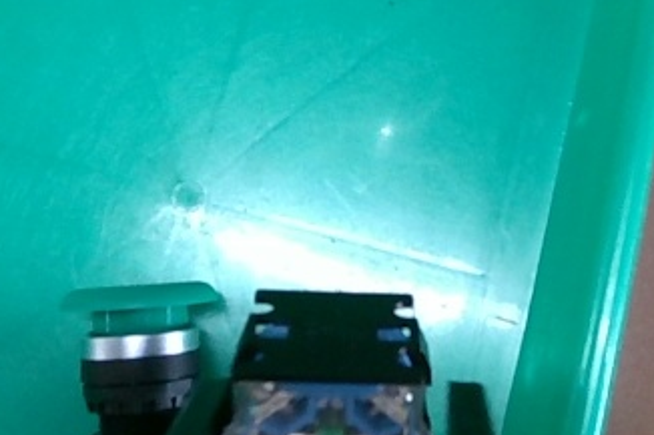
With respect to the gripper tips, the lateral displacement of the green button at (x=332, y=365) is 0.001 metres to the left.
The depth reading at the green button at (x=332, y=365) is 0.139 metres.
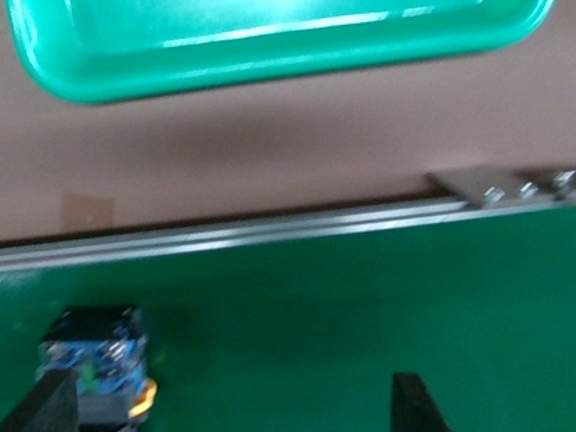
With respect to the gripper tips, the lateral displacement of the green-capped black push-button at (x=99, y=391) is 0.058 metres to the left.
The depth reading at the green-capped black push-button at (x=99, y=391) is 0.210 metres.
